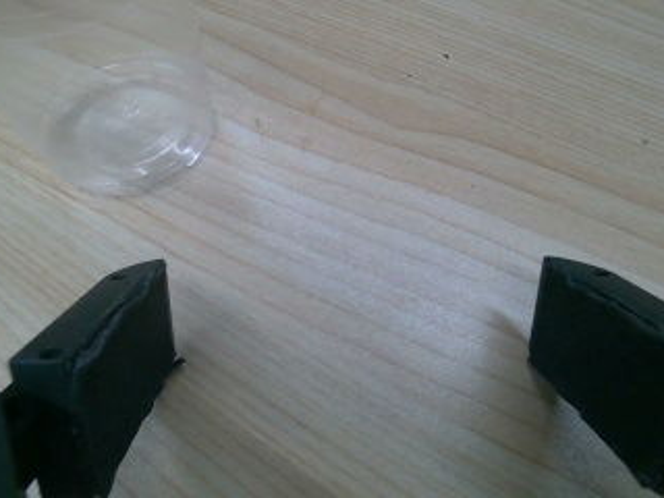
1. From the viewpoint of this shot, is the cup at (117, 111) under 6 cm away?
nope
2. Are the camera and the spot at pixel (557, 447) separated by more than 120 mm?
nope
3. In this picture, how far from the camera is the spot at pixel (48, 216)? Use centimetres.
11.7 cm
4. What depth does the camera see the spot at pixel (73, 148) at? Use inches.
4.9 in
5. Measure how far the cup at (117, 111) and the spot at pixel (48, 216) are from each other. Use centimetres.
3.8 cm
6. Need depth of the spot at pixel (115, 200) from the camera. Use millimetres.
120 mm
